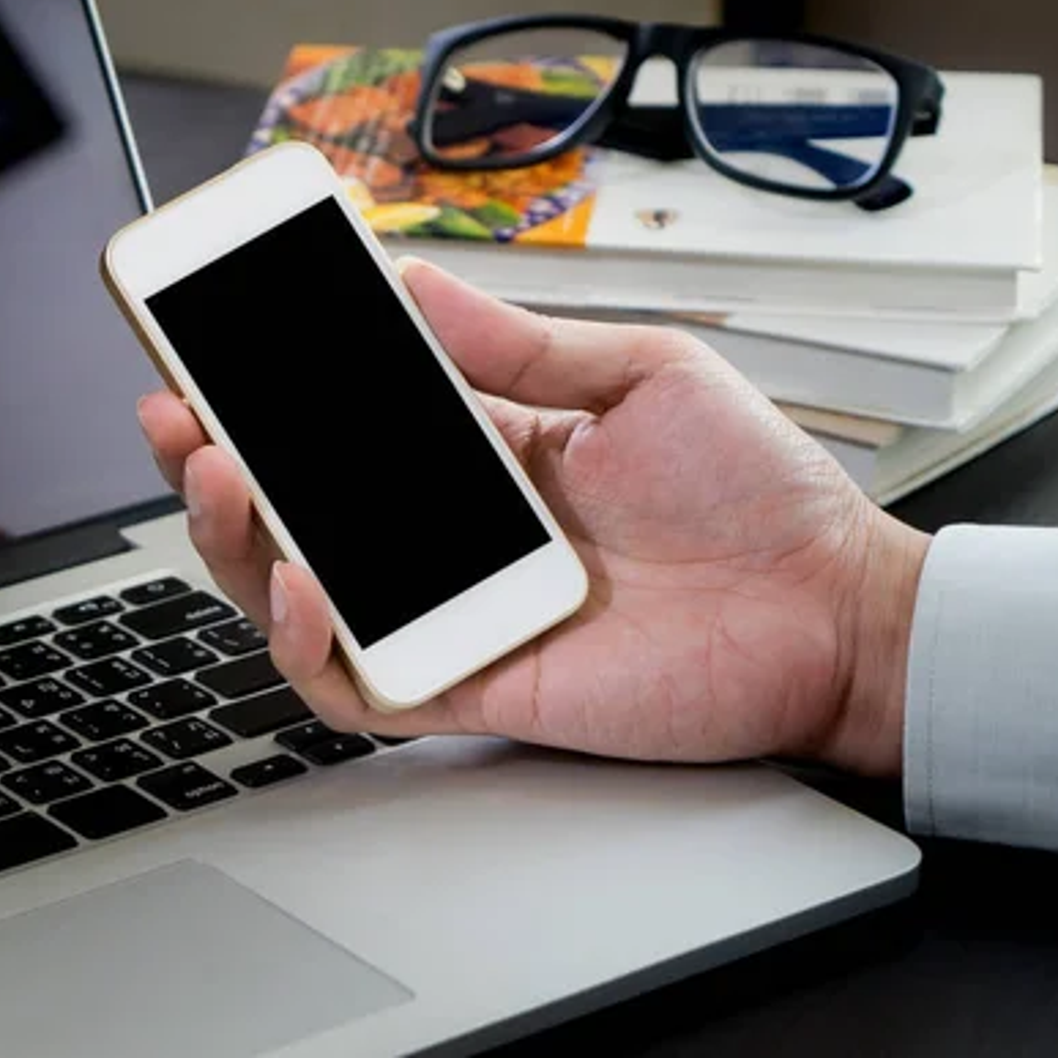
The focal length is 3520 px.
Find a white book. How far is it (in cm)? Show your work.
Position in the image: (794, 236)
Edge pixels: (395, 252), (1040, 198)
Apparent span = √((1040 - 395)² + (252 - 198)²) = 647 px
True span ≈ 17.6 cm
Distance = focal length × true span / apparent span = 3520 × 17.6 / 647 = 95.8 cm
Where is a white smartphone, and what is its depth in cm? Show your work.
Position in the image: (343, 422)
Edge pixels: (190, 192), (496, 657)
Apparent span = √((496 - 190)² + (657 - 192)²) = 557 px
True span ≈ 12.6 cm
Distance = focal length × true span / apparent span = 3520 × 12.6 / 557 = 79.6 cm
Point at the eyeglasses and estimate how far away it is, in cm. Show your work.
Position in the image: (712, 113)
Edge pixels: (422, 80), (936, 124)
Apparent span = √((936 - 422)² + (124 - 80)²) = 516 px
True span ≈ 15.0 cm
Distance = focal length × true span / apparent span = 3520 × 15.0 / 516 = 102.3 cm
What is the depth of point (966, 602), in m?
0.799
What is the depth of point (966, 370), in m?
0.911
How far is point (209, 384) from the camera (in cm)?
78.7
